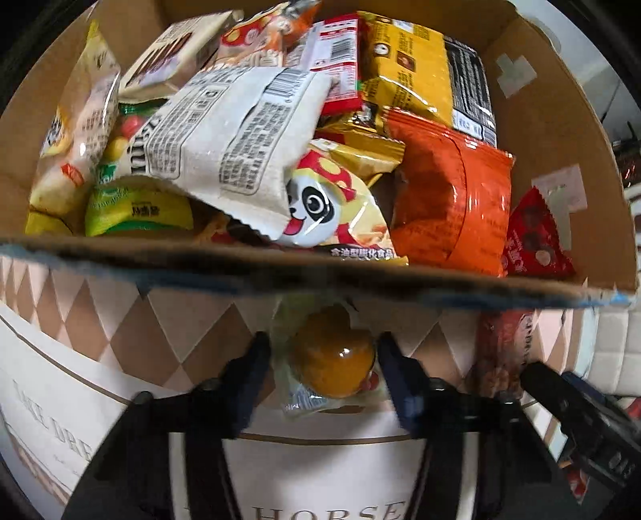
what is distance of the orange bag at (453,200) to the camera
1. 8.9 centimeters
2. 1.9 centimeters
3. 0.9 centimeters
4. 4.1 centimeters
1. 8.9 centimeters
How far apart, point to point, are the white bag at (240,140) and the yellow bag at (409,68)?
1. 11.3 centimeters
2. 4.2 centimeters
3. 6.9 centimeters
1. 11.3 centimeters
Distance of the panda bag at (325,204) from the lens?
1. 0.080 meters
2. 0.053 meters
1. 0.080 meters
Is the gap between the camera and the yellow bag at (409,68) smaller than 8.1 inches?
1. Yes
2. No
1. Yes
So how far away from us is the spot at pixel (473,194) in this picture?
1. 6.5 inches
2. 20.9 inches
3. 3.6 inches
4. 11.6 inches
3. 3.6 inches
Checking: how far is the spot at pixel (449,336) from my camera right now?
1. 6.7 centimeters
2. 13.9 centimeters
2. 13.9 centimeters
